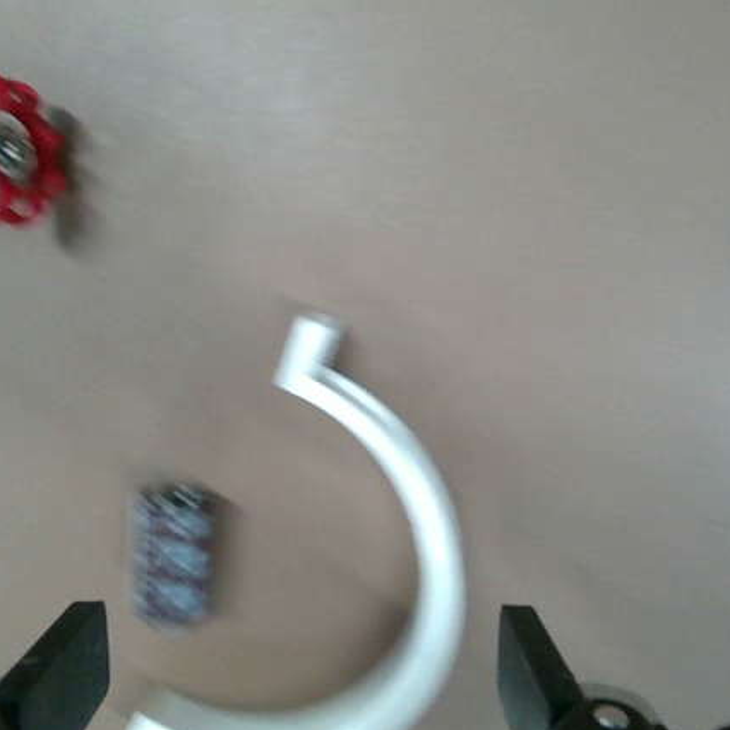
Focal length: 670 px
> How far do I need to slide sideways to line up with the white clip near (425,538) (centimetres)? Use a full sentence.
The left/right gap between the gripper fingers and the white clip near (425,538) measures 3.8 centimetres right.
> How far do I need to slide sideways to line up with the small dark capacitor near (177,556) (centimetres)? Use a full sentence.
The left/right gap between the gripper fingers and the small dark capacitor near (177,556) measures 5.0 centimetres left.
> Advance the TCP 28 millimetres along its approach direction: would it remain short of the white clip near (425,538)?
yes
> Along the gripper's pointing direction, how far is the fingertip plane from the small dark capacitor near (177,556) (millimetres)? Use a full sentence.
The gripper's remaining advance to be level with the small dark capacitor near (177,556) is 74 millimetres.
